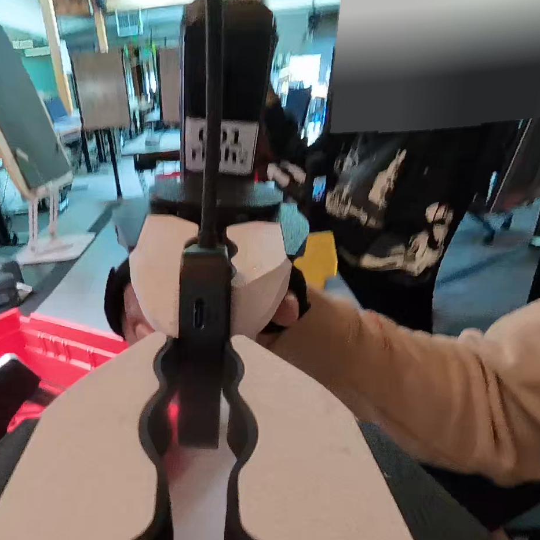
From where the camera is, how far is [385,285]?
1079 mm

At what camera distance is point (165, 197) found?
247 mm

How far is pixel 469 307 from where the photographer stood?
2.509 meters

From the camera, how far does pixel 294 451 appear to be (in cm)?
8.3

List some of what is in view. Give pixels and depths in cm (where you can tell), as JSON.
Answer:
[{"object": "red bin", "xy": [64, 346], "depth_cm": 54.8}, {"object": "black switch", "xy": [201, 359], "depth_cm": 13.1}, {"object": "black cable", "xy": [213, 28]}]

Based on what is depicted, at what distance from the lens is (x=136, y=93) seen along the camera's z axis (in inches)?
211.08

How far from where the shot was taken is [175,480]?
0.428m

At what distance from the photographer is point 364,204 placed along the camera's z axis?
1.167 meters

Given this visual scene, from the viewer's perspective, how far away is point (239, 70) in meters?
0.255

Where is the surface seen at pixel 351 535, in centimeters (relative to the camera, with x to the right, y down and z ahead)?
(1.2, 4.1, 6.7)
